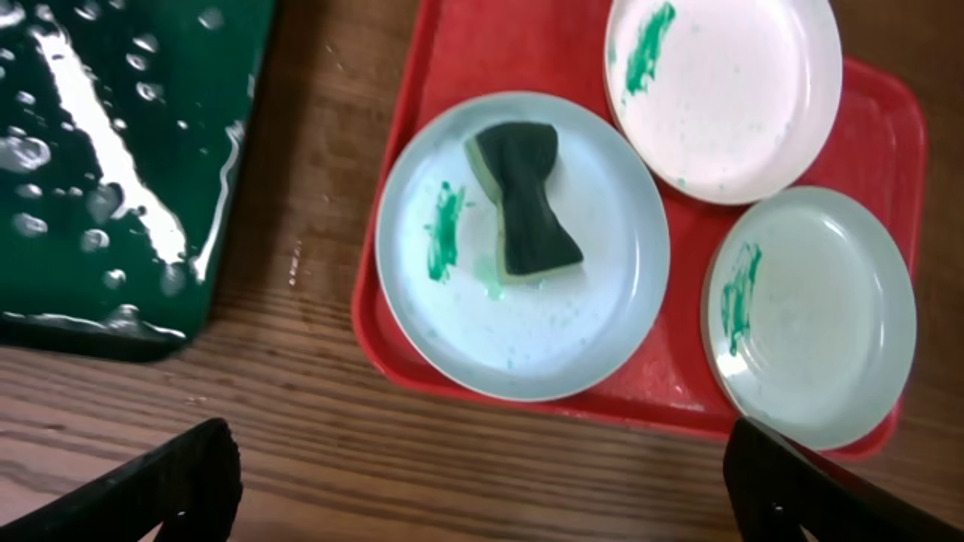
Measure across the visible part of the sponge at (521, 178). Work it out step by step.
Real size ~ 8.7 cm
Endpoints: (506, 122), (547, 272)
Apparent size = sqrt((547 - 506)**2 + (272 - 122)**2) = 156 px
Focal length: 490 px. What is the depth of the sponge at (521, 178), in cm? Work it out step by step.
Depth = focal length * real size / apparent size = 490 * 8.7 / 156 = 27.3 cm
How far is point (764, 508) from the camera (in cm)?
8.3
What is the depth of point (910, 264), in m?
0.38
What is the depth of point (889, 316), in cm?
37.1
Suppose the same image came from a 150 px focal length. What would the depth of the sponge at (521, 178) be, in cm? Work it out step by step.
Depth = focal length * real size / apparent size = 150 * 8.7 / 156 = 8.4 cm
